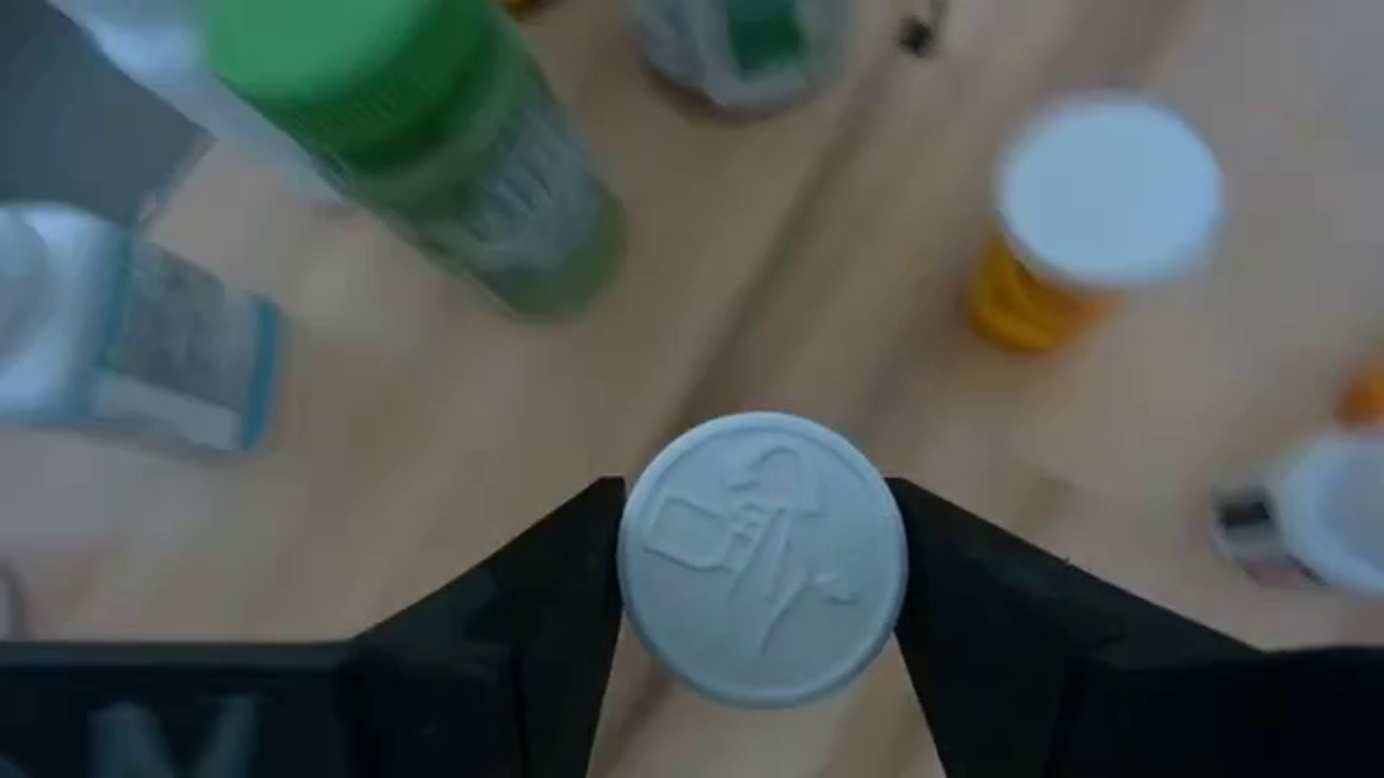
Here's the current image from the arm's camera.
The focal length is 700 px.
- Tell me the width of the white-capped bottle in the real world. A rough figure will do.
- 4 cm.
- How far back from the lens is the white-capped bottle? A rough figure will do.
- 9 cm.
